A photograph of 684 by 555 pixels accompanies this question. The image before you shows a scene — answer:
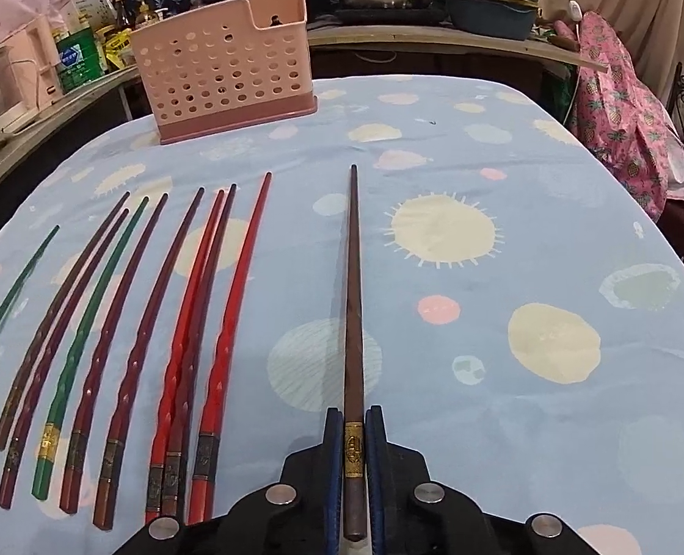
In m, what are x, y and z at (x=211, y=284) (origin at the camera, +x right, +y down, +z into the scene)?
(-0.071, 0.003, 0.198)

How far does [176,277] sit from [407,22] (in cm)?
92.2

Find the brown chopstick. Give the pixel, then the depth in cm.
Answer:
[354, 315], 16.4 cm

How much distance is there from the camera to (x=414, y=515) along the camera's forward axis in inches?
2.43

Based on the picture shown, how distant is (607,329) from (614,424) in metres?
0.052

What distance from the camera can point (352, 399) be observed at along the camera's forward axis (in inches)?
5.18

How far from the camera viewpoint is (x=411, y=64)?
2.553 ft

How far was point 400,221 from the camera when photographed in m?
0.221

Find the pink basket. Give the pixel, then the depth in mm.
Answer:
(225,71), 336 mm

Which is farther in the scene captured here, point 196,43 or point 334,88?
point 334,88

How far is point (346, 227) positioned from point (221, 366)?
0.108 m

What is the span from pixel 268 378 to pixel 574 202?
231 millimetres

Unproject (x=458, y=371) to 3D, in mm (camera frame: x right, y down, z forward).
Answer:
(48, 38, 147)

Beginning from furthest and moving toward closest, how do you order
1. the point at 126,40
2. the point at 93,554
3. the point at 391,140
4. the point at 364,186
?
1. the point at 126,40
2. the point at 391,140
3. the point at 364,186
4. the point at 93,554

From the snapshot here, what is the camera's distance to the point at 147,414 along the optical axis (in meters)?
0.145

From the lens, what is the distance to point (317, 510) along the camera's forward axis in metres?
0.064

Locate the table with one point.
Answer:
[535, 405]

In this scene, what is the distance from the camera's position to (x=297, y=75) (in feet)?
1.171

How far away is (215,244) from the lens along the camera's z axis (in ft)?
0.719
